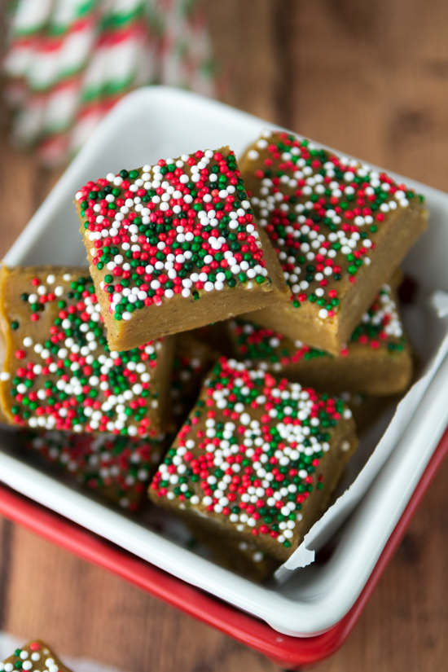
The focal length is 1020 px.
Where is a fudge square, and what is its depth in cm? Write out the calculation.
Location: (327, 234)
Opposite edges: (307, 140), (348, 339)
Apparent size = sqrt((348 - 307)^2 + (339 - 140)^2) = 203 px
Actual size: about 3.9 cm
Depth = focal length * actual size / apparent size = 1020 * 3.9 / 203 = 19.6 cm
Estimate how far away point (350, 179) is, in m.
0.200
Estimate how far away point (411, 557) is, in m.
0.225
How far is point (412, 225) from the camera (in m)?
0.203
